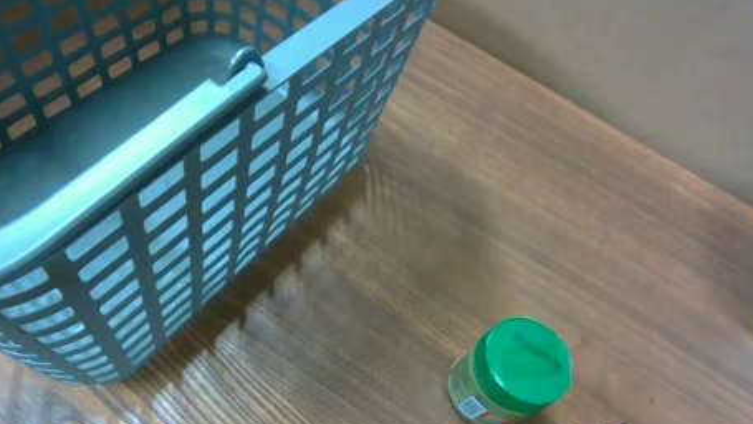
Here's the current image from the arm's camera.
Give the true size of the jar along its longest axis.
Best guess, 9.5 centimeters.
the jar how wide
Maybe 6.3 centimeters.
